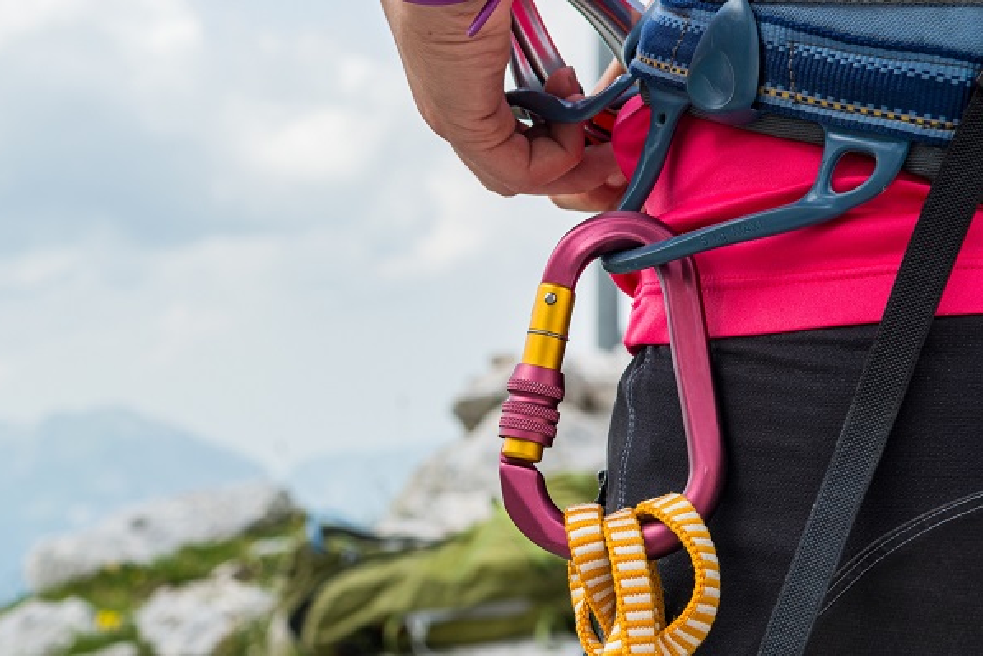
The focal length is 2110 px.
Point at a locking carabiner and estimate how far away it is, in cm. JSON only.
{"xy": [547, 379], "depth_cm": 66.7}
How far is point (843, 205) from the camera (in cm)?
64.1
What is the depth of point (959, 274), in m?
0.64
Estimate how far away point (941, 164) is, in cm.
63.8
